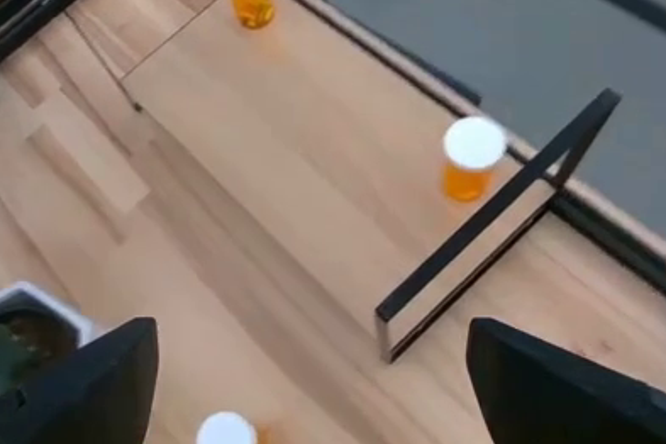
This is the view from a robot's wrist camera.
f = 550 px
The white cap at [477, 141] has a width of 44 mm.
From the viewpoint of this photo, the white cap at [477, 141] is 413 mm away.
